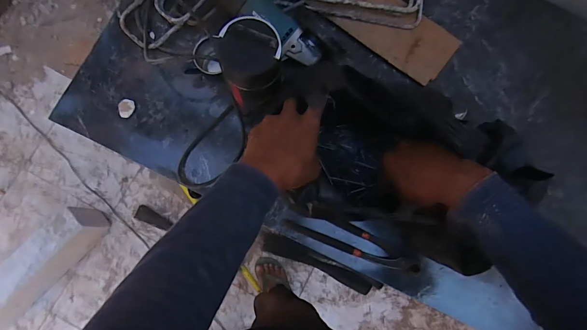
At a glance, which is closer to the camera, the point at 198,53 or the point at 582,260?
the point at 582,260

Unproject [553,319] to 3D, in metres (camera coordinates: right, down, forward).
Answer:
(0.231, 0.137, 0.289)

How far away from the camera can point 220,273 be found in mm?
265

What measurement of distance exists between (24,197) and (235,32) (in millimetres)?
1407

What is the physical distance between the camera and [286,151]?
1.070 ft

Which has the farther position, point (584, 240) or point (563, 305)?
point (584, 240)

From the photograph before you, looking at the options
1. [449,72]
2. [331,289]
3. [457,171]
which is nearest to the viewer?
[457,171]

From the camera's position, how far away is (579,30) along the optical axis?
0.660 metres

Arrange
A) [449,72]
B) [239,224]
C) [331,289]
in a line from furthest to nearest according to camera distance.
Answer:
[331,289] > [449,72] > [239,224]

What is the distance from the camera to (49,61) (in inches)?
56.69

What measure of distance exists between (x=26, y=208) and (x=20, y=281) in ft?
1.169

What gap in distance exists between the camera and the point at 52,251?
107.9 cm

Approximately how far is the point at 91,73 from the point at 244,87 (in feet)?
1.169

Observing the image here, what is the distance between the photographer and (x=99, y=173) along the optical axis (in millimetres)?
1332

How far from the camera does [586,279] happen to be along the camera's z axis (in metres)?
0.282

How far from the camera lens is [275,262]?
1.300 meters

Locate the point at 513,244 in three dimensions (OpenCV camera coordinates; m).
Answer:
(0.206, 0.074, 0.305)

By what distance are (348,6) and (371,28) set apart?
59mm

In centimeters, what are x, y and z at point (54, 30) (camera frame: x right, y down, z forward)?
(-104.2, -58.8, 142.4)

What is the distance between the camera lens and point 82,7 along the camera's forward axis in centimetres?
142.3

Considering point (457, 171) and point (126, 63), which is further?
point (126, 63)

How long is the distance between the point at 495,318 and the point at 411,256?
183 millimetres

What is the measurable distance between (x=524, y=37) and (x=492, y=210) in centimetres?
50.0
